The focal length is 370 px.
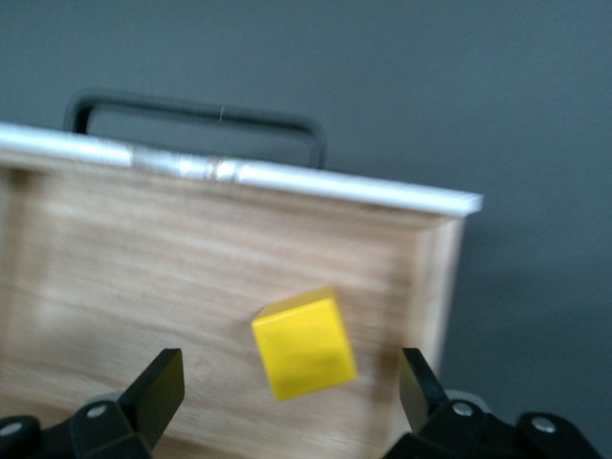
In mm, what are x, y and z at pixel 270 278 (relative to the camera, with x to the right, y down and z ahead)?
(-27, 33, 258)

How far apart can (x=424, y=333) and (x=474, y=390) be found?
0.657ft

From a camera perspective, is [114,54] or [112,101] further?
[114,54]

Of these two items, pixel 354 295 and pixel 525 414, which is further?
pixel 354 295

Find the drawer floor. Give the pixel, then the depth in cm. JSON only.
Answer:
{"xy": [143, 277], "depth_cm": 26.2}

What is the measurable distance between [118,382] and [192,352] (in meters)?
0.062

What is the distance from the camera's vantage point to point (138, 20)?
349mm

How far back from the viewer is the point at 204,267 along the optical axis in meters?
0.260

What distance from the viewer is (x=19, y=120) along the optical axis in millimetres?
364

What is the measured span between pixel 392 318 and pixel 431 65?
0.235 m

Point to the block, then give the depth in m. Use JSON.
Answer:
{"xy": [304, 344], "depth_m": 0.210}

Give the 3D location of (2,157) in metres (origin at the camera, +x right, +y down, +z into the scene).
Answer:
(-0.193, -0.046, 0.231)

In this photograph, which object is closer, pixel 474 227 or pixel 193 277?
pixel 193 277

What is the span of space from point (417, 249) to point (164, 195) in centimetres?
17.6

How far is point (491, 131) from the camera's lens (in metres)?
0.340

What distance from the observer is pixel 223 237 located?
10.12 inches

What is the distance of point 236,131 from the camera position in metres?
0.352

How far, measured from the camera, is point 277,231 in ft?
0.834

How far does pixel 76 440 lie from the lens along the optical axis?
0.096 metres
